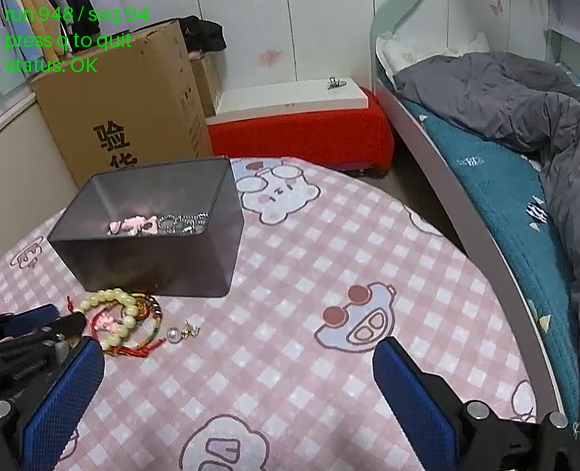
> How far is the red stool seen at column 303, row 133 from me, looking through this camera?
The red stool seen at column 303, row 133 sits about 131.0 cm away.
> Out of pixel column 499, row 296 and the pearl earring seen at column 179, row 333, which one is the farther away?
Pixel column 499, row 296 is further away.
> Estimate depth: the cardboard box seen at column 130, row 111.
Close to 84.0 cm.
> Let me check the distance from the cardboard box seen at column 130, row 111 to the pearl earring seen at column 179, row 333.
That's roughly 84.3 cm.
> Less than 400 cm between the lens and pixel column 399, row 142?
Yes
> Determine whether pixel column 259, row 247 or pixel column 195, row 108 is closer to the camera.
Looks like pixel column 259, row 247.
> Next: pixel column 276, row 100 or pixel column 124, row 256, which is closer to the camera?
Pixel column 124, row 256 is the nearer one.
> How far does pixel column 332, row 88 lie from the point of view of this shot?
Depth: 137.0 cm.
